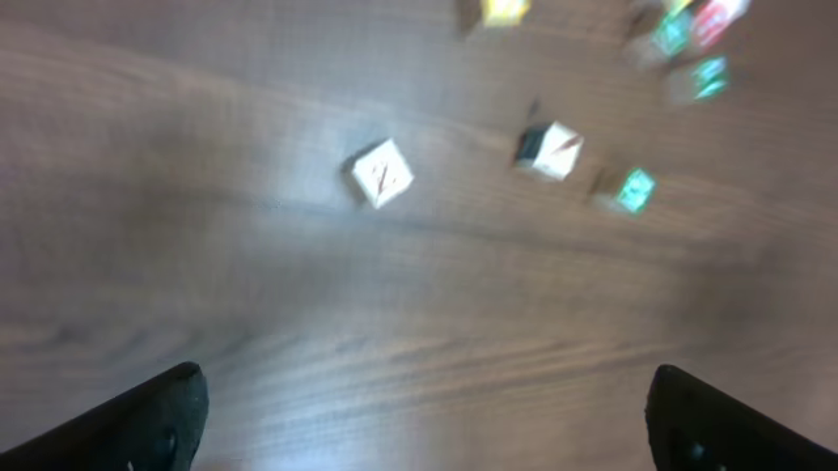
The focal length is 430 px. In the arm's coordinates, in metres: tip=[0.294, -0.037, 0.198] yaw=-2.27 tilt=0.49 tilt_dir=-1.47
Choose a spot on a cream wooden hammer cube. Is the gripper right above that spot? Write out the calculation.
Cream wooden hammer cube: pixel (382, 174)
Going straight down, the gripper lands at: (310, 252)
Gap right in the picture ≈ 0.043 m
Gap up in the picture ≈ 0.053 m
Picture right, in the arm's axes = (cos(yaw), sin(yaw)) = (cos(-2.27), sin(-2.27)) = (-0.644, -0.765)
Picture up, in the arm's axes = (-sin(yaw), cos(yaw)) = (0.765, -0.644)
Move = gap right * picture right + gap up * picture up = 0.043 * (-0.644, -0.765) + 0.053 * (0.765, -0.644) = (0.013, -0.067) m
New position = tip + move = (0.294, -0.037) + (0.013, -0.067) = (0.307, -0.104) m
Distance to move = sqrt(0.013^2 + (-0.067)^2) = 0.068 m
Lined up (within 0.02 m)? 0.068 >= 0.02, so no
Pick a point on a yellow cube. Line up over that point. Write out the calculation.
Yellow cube: pixel (499, 20)
Going straight down, the gripper lands at: (310, 252)
Gap right in the picture ≈ 0.128 m
Gap up in the picture ≈ 0.162 m
Picture right, in the arm's axes = (cos(yaw), sin(yaw)) = (cos(-2.27), sin(-2.27)) = (-0.644, -0.765)
Picture up, in the arm's axes = (-sin(yaw), cos(yaw)) = (0.765, -0.644)
Move = gap right * picture right + gap up * picture up = 0.128 * (-0.644, -0.765) + 0.162 * (0.765, -0.644) = (0.041, -0.202) m
New position = tip + move = (0.294, -0.037) + (0.041, -0.202) = (0.335, -0.239) m
Distance to move = sqrt(0.041^2 + (-0.202)^2) = 0.206 m
Lined up already (within 0.02 m)? 0.206 >= 0.02, so no
